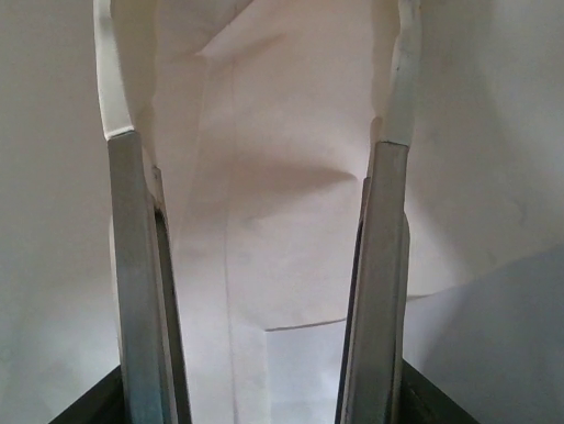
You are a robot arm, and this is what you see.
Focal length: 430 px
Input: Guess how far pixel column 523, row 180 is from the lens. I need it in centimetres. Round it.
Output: around 16 cm
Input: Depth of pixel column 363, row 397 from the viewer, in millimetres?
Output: around 76 mm
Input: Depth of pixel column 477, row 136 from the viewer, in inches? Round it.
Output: around 7 in
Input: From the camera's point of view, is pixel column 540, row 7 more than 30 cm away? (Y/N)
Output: N
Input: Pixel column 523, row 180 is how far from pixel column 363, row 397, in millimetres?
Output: around 119 mm
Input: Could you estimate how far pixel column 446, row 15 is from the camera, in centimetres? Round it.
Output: around 17 cm
